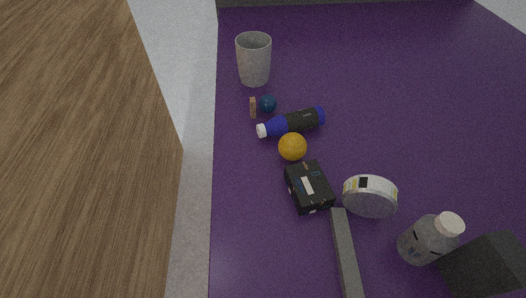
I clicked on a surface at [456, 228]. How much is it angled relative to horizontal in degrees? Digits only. 0
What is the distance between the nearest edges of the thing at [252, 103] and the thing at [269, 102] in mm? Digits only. 10
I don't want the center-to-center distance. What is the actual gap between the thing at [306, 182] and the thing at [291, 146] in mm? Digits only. 17
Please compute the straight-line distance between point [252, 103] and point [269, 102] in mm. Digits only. 41
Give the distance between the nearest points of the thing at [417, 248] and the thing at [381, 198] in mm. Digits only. 28
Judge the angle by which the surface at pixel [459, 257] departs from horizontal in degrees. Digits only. 90
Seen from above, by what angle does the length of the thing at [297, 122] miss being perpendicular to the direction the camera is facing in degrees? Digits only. 20
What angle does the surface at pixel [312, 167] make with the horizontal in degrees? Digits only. 0
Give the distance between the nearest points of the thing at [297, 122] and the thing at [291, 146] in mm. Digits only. 15
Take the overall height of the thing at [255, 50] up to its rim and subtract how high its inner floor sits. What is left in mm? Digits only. 102
